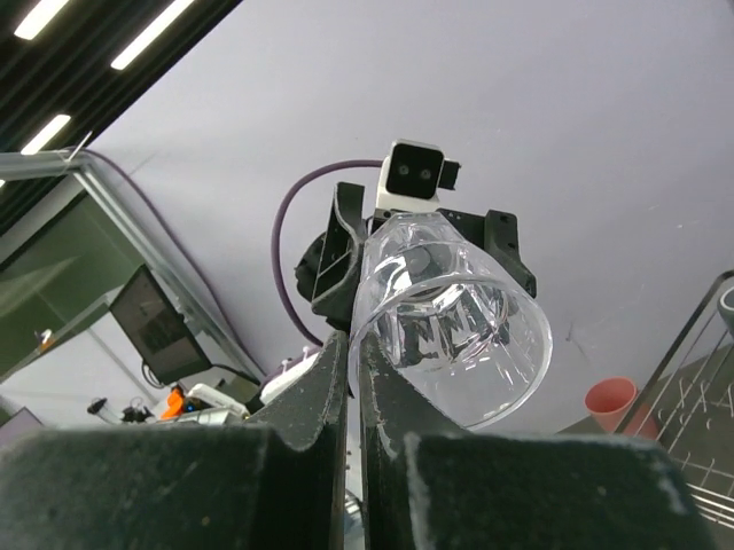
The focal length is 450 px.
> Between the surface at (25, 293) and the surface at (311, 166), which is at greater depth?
the surface at (25, 293)
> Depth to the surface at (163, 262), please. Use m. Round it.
0.85 m
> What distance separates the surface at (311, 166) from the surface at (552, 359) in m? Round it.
0.58 m
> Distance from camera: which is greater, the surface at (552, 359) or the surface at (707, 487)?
the surface at (552, 359)
